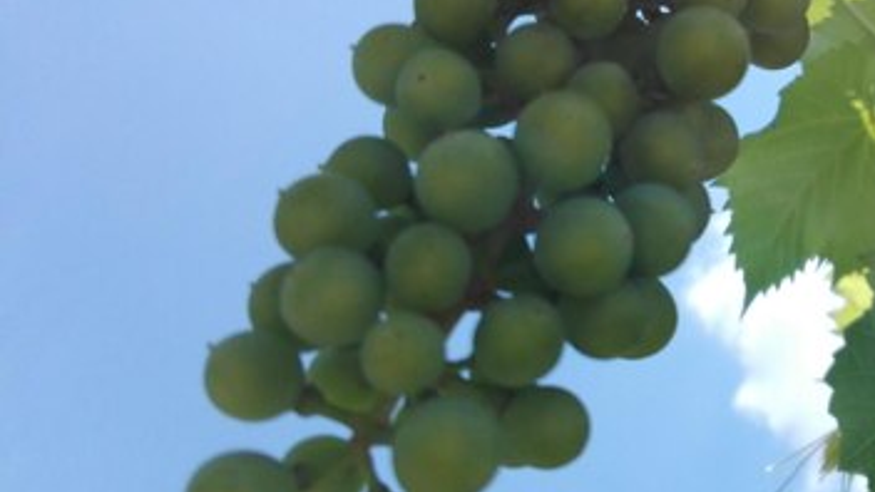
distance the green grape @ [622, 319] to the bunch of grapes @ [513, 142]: 32 mm.
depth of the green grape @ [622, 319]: 357 mm.
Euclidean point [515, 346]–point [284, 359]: 33 mm.
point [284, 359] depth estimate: 340 mm.
